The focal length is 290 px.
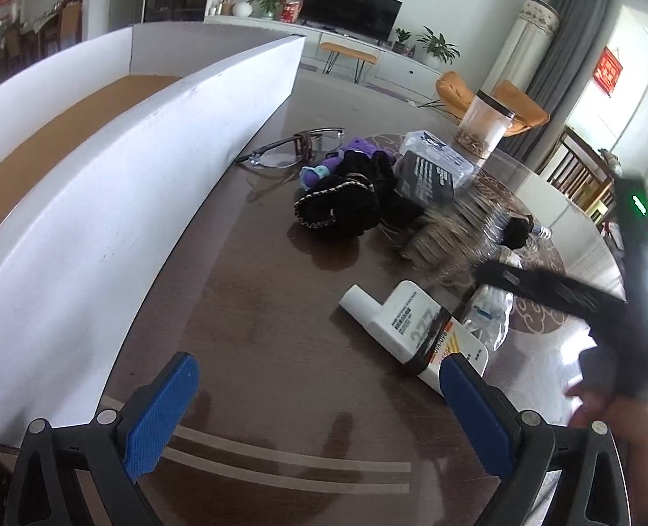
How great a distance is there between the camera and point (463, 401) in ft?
0.283

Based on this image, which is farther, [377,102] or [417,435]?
[377,102]

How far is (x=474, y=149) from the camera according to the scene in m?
0.483

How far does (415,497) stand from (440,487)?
0.059 feet

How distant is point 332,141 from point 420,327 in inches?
9.46

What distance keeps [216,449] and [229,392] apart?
0.102 feet

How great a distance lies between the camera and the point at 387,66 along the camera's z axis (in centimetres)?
220.8

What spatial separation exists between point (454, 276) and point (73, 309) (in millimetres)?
230

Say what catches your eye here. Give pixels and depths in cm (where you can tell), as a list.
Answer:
- clear plastic case (442,148)
- dark wooden table (248,323): 16.0 cm
- white bottle (411,328): 16.4 cm
- black scrunchie (338,205): 20.7 cm
- black carton (428,179): 25.4 cm
- white box (102,210): 8.4 cm

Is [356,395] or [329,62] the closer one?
[356,395]

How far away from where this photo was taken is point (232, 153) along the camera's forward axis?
23.3 cm

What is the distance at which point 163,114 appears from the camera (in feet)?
0.334

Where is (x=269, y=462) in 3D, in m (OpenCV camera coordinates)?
(-0.026, 0.097, 0.117)

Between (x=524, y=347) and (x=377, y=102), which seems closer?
(x=524, y=347)

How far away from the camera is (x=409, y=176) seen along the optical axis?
0.804ft

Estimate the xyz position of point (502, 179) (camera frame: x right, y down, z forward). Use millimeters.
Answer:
(318, -150, 438)

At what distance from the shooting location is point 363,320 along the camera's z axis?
0.171 m

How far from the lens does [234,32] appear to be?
1.056 feet
